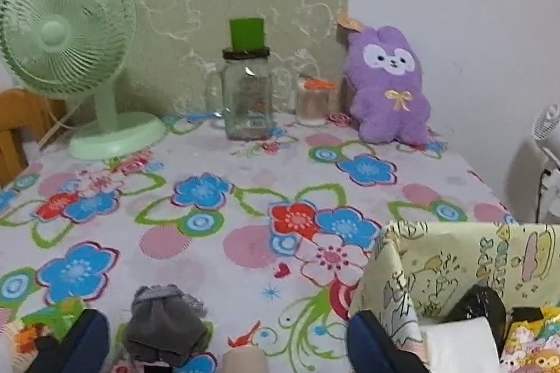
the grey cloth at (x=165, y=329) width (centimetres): 5.3
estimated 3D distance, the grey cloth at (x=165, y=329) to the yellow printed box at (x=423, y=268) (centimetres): 17.1
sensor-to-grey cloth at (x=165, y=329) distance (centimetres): 23.1
